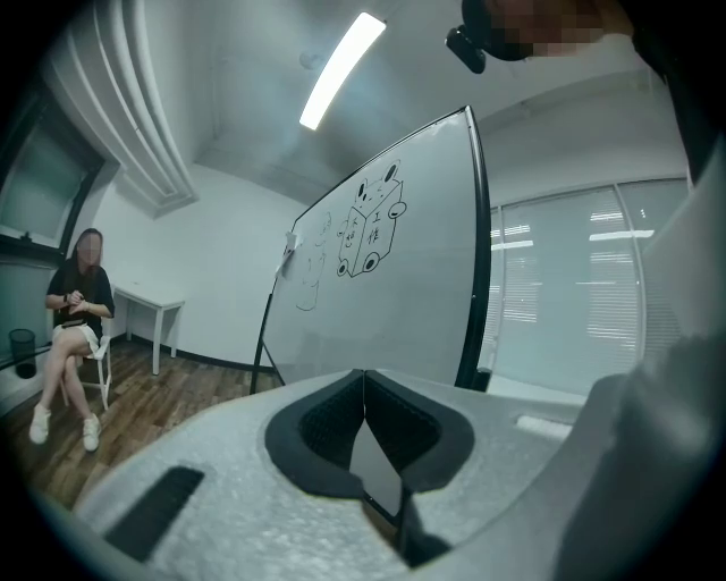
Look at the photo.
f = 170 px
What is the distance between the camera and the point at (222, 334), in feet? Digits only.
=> 6.0
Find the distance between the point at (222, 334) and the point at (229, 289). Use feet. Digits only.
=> 1.9
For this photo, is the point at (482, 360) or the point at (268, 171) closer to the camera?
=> point at (482, 360)
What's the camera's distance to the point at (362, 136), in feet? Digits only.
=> 6.6
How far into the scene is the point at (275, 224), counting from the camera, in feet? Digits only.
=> 7.1
